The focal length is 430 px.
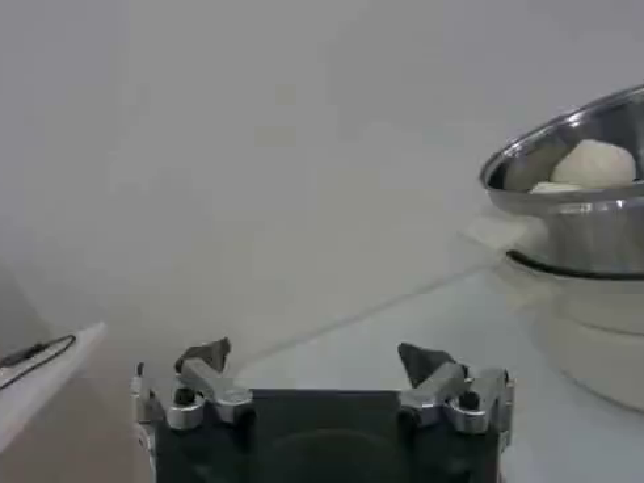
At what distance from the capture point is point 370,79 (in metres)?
0.65

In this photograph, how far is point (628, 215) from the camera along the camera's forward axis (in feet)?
1.01

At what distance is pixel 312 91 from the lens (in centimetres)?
65.7

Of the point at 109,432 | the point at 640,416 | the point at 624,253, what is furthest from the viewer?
the point at 109,432

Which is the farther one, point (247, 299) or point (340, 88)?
point (247, 299)

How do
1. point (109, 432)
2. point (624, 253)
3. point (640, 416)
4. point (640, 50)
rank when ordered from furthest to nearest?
point (109, 432) > point (640, 50) > point (640, 416) > point (624, 253)

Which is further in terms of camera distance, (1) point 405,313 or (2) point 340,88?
(1) point 405,313

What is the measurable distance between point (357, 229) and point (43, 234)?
21.39 inches

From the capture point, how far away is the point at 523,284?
1.332 feet

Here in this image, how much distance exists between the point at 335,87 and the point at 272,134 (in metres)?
0.12

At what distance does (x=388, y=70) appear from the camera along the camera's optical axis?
0.65 m

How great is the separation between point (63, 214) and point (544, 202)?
2.349ft

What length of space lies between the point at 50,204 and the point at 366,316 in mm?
577

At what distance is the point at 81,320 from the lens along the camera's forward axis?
2.538 feet

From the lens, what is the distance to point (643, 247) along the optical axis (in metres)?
0.31

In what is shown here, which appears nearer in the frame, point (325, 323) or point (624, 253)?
point (624, 253)

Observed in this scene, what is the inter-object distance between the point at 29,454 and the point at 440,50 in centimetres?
108.5

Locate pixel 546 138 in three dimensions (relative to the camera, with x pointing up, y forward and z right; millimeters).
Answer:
(119, 515, 258)

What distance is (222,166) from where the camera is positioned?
2.268 ft

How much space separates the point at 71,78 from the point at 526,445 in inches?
30.12

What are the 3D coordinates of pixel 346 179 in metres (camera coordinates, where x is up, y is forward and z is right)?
(0.100, 0.701, 0.039)

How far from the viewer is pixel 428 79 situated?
0.65 metres

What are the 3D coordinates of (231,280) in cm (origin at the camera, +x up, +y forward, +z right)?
(-6.8, 75.5, -16.0)
